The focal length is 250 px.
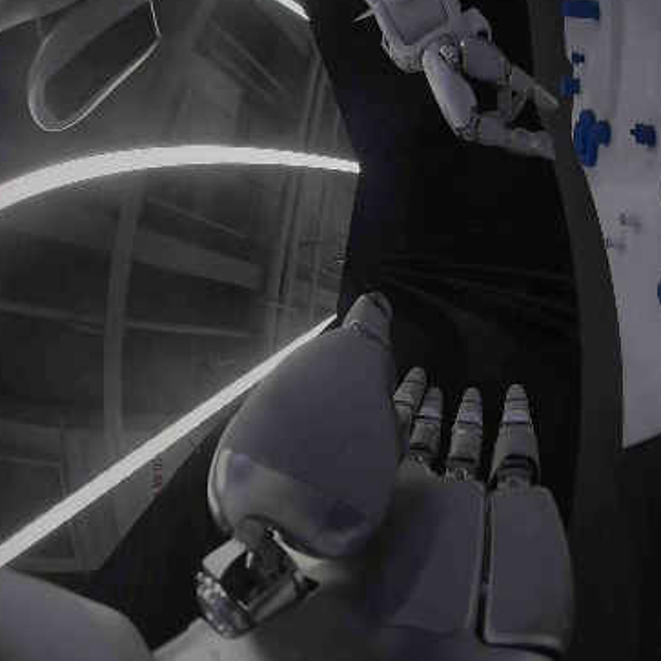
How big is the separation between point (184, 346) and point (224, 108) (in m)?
1.853

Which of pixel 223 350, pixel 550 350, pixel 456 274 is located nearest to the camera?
pixel 550 350

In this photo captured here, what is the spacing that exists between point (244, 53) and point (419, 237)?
2.439 meters

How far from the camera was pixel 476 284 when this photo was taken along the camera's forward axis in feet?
3.025

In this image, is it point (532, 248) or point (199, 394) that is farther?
point (199, 394)

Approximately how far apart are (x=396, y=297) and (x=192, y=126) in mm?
2090

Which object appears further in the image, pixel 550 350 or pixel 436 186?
pixel 436 186

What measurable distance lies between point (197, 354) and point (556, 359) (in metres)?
2.639

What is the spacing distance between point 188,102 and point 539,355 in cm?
276.1

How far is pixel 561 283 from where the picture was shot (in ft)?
2.271

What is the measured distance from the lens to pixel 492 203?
0.983m

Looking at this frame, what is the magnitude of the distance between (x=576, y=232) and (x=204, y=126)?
101.07 inches

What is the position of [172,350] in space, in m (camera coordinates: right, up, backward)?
(-1.477, -0.167, -2.092)

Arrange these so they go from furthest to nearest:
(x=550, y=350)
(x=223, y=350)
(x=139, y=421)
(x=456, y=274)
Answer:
(x=223, y=350) → (x=139, y=421) → (x=456, y=274) → (x=550, y=350)

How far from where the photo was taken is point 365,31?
0.826 m

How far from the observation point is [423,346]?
976 mm

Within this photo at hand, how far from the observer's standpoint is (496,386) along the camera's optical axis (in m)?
0.733

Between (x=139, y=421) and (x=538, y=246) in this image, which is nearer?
(x=538, y=246)

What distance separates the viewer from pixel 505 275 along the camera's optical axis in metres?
0.856

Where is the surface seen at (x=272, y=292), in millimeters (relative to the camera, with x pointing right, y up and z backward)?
(-546, 281, -2304)

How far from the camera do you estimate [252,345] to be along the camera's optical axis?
8.738ft

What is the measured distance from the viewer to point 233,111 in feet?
6.517

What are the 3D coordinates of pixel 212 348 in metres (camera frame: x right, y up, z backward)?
(-1.194, -0.157, -2.391)
